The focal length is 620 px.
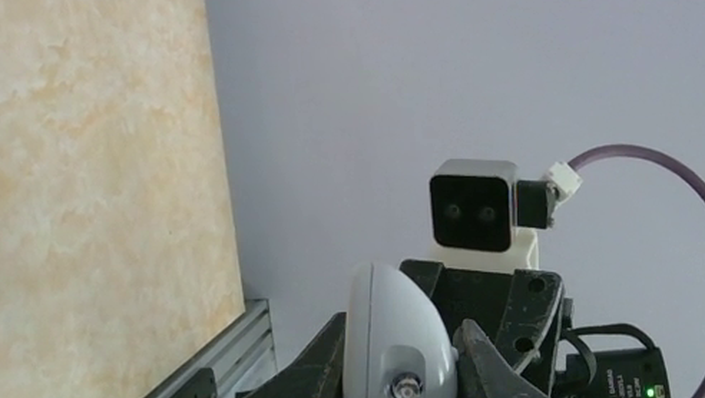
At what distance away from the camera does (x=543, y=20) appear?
0.765 m

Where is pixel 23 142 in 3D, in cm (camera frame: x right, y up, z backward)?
(-22.8, 3.8, -45.4)

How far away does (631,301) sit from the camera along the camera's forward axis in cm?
78.6

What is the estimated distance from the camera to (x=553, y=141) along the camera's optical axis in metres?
0.781

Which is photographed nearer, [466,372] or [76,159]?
[466,372]

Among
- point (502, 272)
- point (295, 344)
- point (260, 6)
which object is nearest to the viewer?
point (502, 272)

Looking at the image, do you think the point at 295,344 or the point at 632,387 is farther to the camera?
the point at 295,344

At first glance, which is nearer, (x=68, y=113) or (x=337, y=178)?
(x=68, y=113)

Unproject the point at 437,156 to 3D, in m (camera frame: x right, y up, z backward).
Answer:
(0.113, 0.054, -0.813)

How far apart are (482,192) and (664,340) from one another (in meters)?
0.630

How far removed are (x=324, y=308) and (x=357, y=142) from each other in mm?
239

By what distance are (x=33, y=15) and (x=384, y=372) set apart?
47.2 cm

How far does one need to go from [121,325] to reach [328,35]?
455 mm

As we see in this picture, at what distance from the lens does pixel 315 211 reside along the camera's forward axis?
85.7 cm

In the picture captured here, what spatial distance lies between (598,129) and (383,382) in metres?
0.744

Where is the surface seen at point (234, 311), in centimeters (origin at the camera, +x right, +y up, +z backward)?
(-14.7, -14.3, -78.6)

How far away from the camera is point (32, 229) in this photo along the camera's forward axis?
453 mm

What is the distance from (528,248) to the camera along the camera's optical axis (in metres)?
0.304

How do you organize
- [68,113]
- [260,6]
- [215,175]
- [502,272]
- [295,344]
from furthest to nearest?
1. [295,344]
2. [260,6]
3. [215,175]
4. [68,113]
5. [502,272]

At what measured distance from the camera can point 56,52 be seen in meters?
0.499

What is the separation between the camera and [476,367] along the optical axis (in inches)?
4.18

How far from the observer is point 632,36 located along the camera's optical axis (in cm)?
74.6

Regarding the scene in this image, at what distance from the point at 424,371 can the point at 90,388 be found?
1.537ft
